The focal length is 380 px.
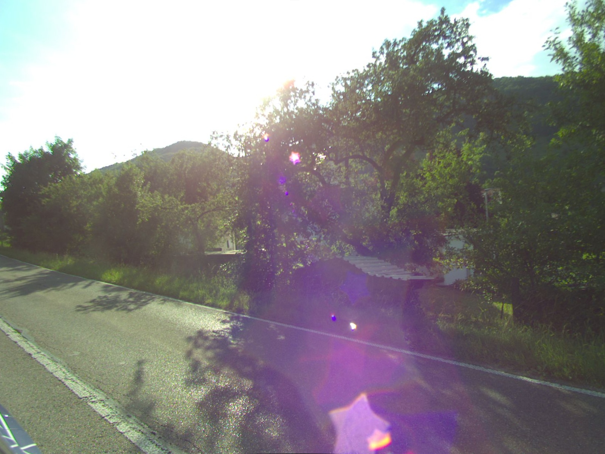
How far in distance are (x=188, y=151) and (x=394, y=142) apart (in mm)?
14929

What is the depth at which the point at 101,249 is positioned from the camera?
16504mm

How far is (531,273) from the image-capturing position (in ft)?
21.2

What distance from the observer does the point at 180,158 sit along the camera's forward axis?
21071mm

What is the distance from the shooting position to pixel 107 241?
16.9 meters

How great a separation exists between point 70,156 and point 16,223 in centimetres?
648

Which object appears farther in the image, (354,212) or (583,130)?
(354,212)

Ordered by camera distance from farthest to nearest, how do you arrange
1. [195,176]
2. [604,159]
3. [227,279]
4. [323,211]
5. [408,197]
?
[195,176]
[408,197]
[227,279]
[323,211]
[604,159]

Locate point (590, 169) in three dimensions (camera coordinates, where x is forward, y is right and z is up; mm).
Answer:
(5208, 3923, 768)

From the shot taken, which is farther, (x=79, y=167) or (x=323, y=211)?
(x=79, y=167)

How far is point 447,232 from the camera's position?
1100 centimetres

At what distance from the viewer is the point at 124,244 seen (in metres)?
16.9

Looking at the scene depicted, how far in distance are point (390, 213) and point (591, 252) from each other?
7.02m

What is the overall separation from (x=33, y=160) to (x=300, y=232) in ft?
90.5

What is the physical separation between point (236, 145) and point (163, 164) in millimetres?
13071

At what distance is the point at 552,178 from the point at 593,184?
56 centimetres

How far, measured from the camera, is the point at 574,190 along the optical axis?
634cm

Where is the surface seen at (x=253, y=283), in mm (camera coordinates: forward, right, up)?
(10710, -1379, -1549)

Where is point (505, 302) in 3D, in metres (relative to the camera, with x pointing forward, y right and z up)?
(12.94, 6.90, -2.50)

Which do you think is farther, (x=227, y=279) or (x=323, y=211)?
(x=227, y=279)

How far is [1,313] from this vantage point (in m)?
6.88

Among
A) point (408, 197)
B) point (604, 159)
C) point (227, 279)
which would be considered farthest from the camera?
point (408, 197)

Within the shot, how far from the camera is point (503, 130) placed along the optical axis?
8.46 metres
